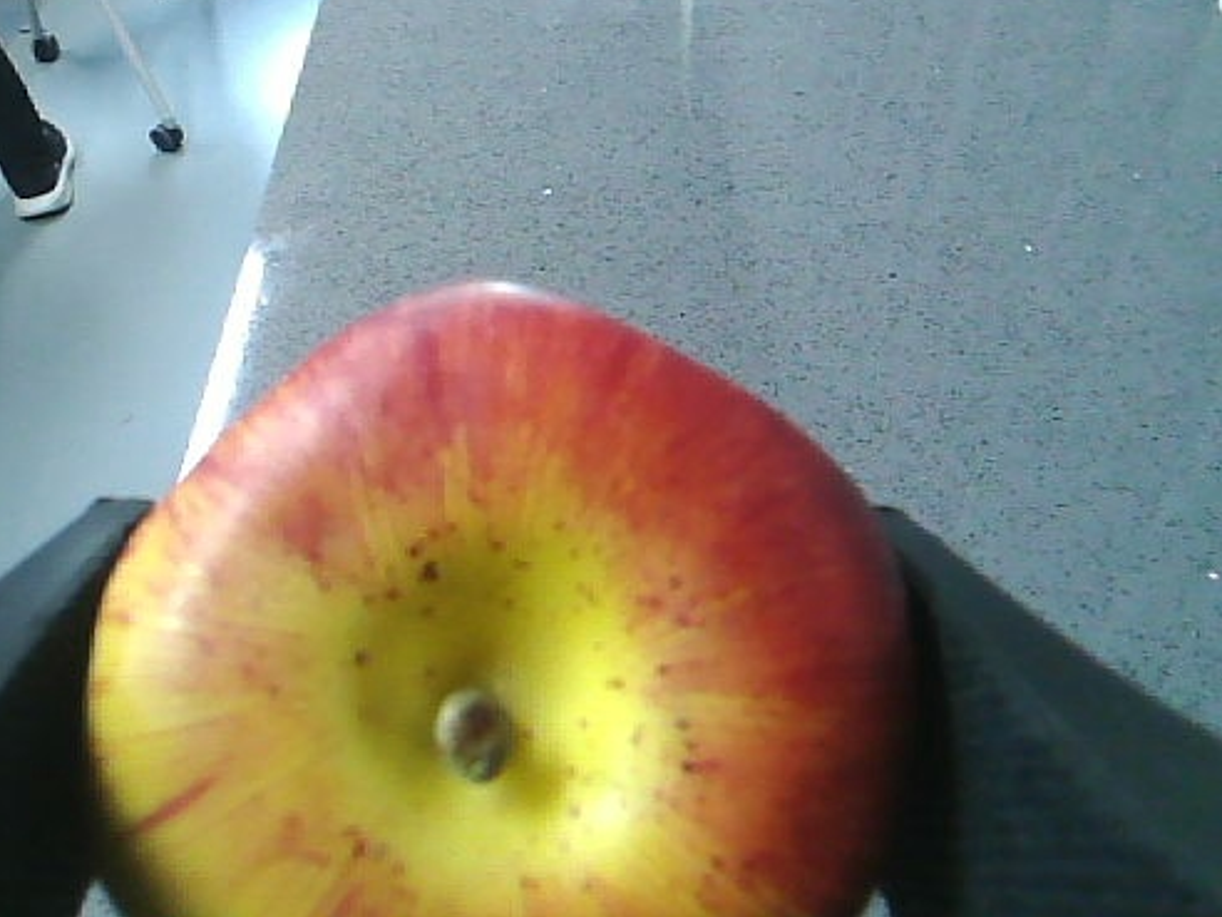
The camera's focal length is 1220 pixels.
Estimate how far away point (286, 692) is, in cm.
8.9
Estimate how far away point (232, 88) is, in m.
2.607
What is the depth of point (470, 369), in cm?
9.9
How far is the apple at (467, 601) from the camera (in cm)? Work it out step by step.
True span: about 6.3 cm
Edge pixels: (103, 601), (905, 601)
Apparent span = 905 - 103 = 802 px
Depth = focal length * true span / apparent span = 1220 * 6.3 / 802 = 9.6 cm
